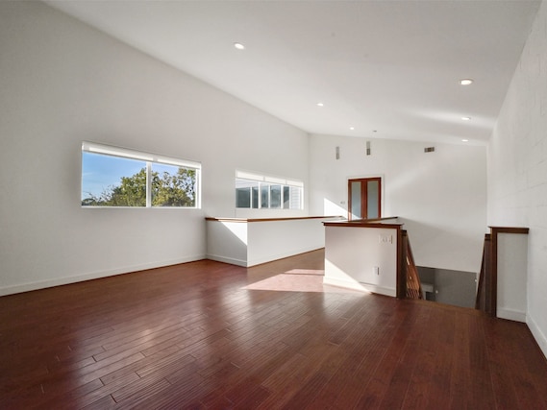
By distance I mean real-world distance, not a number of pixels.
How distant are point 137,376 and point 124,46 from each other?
5.11m

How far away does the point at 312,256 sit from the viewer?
6163 mm

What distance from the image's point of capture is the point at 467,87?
326 centimetres

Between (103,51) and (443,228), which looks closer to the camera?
(103,51)

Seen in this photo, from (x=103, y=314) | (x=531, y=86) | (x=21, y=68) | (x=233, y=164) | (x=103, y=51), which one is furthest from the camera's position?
(x=233, y=164)

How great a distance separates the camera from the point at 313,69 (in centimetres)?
396

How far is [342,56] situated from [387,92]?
120cm

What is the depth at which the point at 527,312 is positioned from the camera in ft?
8.12

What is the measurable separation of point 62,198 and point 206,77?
350cm

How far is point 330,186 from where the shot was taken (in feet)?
29.9

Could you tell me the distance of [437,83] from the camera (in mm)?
3271

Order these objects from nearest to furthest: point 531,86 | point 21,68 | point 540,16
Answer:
point 540,16 < point 531,86 < point 21,68

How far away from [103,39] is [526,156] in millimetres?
6085

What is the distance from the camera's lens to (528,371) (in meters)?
1.78

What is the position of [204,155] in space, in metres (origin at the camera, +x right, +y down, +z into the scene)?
(-1.53, -1.12, 5.97)

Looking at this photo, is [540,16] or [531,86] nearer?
[540,16]

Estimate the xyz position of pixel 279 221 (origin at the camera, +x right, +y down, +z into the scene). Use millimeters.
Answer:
(146, 367, 5914)

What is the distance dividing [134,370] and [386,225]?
3027 millimetres

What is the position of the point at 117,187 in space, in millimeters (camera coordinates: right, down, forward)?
(-2699, -303, 4704)

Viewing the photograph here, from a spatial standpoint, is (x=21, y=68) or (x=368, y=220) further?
(x=368, y=220)

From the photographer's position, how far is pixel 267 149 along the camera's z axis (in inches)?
306

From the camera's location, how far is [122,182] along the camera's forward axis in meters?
4.77

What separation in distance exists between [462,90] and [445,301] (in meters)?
6.43
